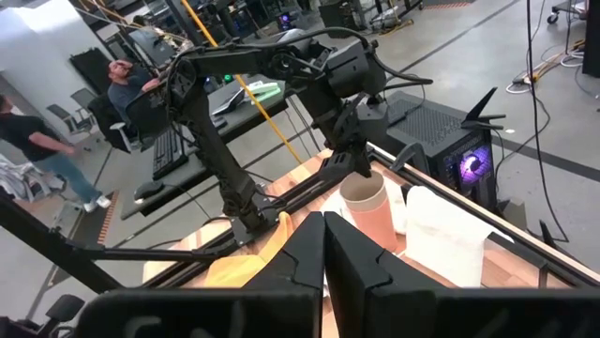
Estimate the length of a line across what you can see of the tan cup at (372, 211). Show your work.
Actual span ~ 6.5 cm
Edge pixels: (352, 217), (389, 208)
Apparent span = sqrt((389 - 352)**2 + (217 - 208)**2) = 38 px
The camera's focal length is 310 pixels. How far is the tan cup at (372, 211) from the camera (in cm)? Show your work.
Depth = focal length * actual span / apparent span = 310 * 6.5 / 38 = 53.0 cm
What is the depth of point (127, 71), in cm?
309.5
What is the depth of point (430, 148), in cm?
104.0
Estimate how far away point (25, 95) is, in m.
4.713
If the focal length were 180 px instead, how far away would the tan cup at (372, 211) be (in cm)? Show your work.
Depth = focal length * actual span / apparent span = 180 * 6.5 / 38 = 30.8 cm
